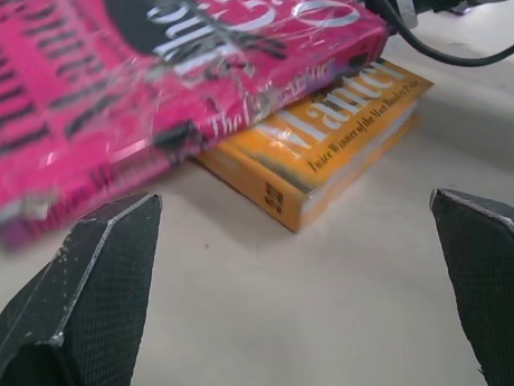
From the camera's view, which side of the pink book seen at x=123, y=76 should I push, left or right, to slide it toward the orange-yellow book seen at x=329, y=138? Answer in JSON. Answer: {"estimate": "left"}
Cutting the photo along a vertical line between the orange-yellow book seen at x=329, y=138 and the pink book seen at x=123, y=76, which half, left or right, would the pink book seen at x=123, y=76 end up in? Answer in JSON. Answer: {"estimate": "left"}
